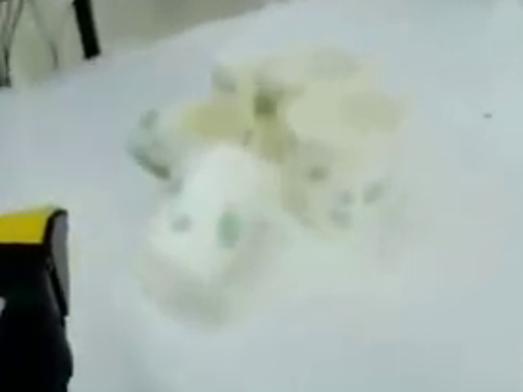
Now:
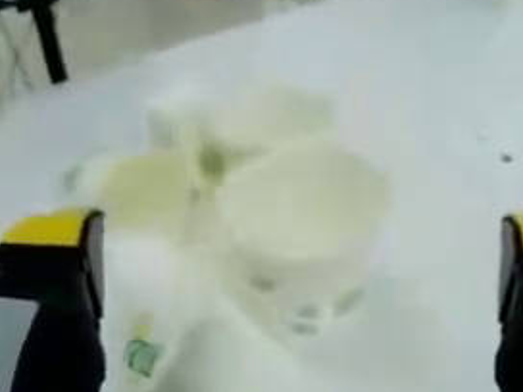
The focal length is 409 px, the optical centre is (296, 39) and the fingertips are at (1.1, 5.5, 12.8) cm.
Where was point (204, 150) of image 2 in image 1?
[259, 98]
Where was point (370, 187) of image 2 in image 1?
[390, 145]
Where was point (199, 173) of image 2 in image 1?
[253, 117]
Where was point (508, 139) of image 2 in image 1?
[506, 117]
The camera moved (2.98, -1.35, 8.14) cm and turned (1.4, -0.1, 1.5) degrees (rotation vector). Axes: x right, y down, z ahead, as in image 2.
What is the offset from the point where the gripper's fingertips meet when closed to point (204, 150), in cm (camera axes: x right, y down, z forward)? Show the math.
In image 1: (259, 98)
Lens distortion: too large to triangulate
Estimated depth: about 23.9 cm
Right of the camera: about -5.6 cm
Down from the camera: about 6.8 cm
Offset = (right, down, depth) - fingertips = (-5.6, 6.8, 23.9) - (1.1, 5.5, 12.8) = (-6.7, 1.3, 11.1) cm
Would closing now pinch that exact spot? no
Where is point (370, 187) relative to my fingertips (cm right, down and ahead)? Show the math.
In image 1: (390, 145)
Lens distortion: too large to triangulate
Estimated depth: about 16.1 cm
Right of the camera: about 3.1 cm
Down from the camera: about 6.2 cm
Offset = (right, down, depth) - fingertips = (3.1, 6.2, 16.1) - (1.1, 5.5, 12.8) = (2.0, 0.7, 3.3) cm
Would closing now pinch that exact spot? no
